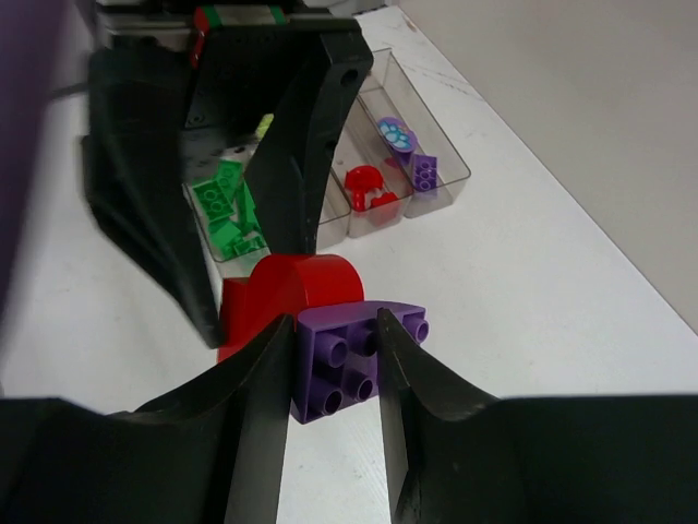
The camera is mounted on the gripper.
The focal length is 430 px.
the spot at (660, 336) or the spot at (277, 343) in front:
The spot at (277, 343).
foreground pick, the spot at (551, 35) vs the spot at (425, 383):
The spot at (425, 383).
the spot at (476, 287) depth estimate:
51.7 cm.
